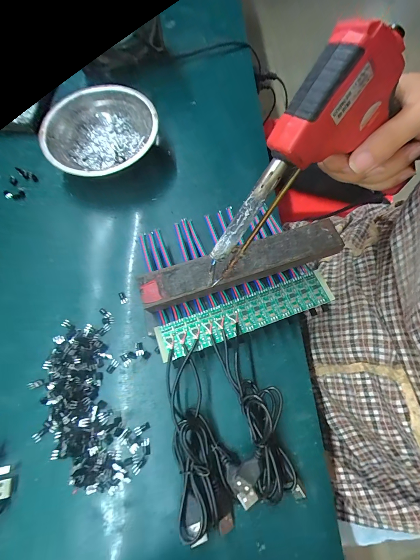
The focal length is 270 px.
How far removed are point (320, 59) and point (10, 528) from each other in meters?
0.395

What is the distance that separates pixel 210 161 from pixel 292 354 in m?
0.242

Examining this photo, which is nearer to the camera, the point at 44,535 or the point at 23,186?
the point at 44,535

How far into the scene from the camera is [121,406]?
0.240 m

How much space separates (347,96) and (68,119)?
0.968ft

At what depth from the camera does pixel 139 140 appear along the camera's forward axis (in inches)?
12.86

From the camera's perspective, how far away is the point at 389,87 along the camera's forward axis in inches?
7.03

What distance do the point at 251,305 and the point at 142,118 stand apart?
25.5 centimetres

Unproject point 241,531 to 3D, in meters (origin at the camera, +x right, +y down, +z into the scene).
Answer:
(0.024, 0.192, 0.209)

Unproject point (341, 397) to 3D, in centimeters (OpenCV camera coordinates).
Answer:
(14.0, 12.5, 29.2)

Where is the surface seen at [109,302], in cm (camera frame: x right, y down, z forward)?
(-10.0, 2.2, 27.2)

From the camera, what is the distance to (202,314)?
251 millimetres

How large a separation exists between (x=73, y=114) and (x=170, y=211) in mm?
161

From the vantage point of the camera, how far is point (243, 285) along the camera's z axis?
0.260m

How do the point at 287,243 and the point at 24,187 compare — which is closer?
the point at 287,243

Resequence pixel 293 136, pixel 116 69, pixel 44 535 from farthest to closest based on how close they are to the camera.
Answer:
pixel 116 69 > pixel 44 535 > pixel 293 136

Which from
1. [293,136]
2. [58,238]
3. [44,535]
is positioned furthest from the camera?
[58,238]

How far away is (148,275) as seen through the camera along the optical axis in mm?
243

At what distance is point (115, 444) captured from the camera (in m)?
0.227

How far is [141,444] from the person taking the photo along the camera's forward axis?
0.749ft

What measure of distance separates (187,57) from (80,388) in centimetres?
42.6

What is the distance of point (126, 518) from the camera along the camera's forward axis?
212 mm

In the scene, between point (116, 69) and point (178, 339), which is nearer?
point (178, 339)
